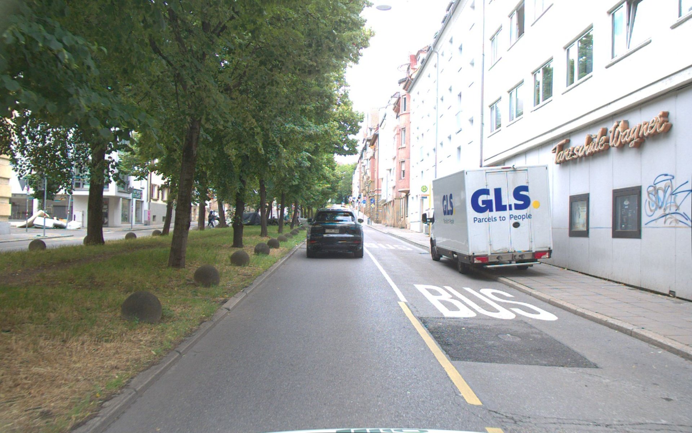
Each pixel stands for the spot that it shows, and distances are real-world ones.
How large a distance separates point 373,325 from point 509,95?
54.1 feet

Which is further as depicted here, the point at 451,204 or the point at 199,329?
the point at 451,204

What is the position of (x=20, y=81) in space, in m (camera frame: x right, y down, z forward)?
(-2.41, -0.91, 4.24)

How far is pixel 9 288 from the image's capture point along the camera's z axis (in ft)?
30.7

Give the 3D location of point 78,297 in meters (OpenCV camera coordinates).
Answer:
(-3.89, 1.14, 8.29)

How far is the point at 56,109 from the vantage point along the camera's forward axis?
4.46 m

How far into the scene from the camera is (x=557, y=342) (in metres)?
7.57

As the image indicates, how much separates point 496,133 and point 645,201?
11823 mm

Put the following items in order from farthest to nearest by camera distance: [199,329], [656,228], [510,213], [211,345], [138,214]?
[138,214]
[510,213]
[656,228]
[199,329]
[211,345]

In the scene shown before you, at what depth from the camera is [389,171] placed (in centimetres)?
7175

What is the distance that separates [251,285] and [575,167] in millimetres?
9694

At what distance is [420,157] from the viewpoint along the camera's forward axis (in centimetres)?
4771

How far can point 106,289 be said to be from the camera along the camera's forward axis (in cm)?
976

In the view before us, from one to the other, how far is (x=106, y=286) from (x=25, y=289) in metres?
1.51

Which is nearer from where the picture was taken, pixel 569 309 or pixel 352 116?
pixel 569 309

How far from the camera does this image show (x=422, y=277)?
15.1 m

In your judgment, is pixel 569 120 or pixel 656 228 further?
pixel 569 120

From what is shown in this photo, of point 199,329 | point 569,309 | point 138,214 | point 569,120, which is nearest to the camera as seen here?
point 199,329

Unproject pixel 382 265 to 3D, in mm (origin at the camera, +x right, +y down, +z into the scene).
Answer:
(947, 1541, 18006)

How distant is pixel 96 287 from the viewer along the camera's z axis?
9.87m

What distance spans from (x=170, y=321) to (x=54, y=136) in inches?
105

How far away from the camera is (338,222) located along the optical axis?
1907 cm

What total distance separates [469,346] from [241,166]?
46.3 feet
